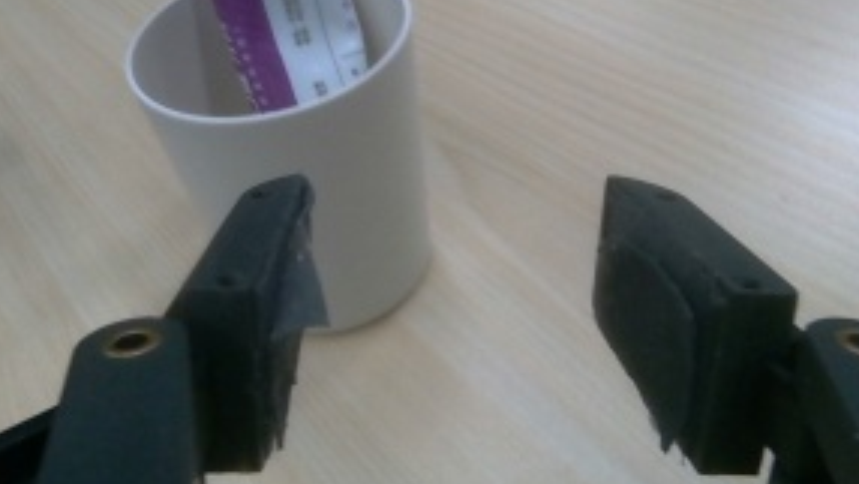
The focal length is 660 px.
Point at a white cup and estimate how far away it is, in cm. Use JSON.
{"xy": [346, 139], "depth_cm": 15.9}
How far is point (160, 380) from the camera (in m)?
0.061
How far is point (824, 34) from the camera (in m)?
0.299
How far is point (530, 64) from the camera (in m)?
0.309
